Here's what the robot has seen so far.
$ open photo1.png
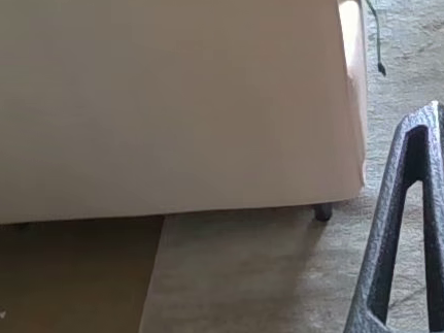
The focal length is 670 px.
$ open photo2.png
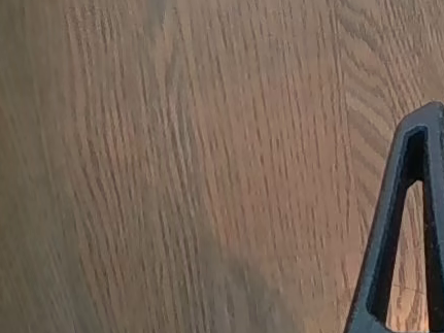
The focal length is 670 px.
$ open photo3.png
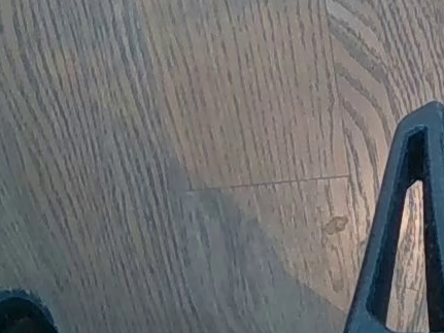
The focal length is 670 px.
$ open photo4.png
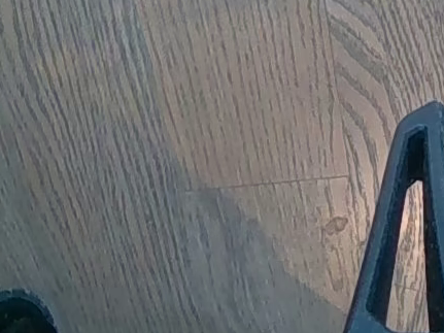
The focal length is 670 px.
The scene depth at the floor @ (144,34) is 0.48 m.
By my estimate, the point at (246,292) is 0.55 m from the camera.
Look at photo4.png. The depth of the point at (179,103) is 0.49 m.
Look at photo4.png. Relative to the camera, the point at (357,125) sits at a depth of 0.46 m.
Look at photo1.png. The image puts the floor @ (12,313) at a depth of 1.44 m.
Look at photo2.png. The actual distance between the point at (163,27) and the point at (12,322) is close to 0.29 m.
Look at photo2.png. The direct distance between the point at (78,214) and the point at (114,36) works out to 0.15 m.
